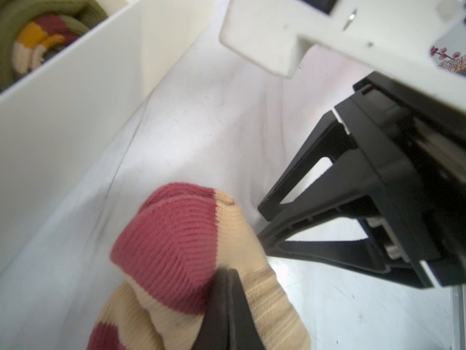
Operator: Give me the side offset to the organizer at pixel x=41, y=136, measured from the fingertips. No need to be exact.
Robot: 3 in to the left
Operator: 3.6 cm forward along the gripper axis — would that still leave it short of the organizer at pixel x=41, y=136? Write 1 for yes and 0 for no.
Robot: 0
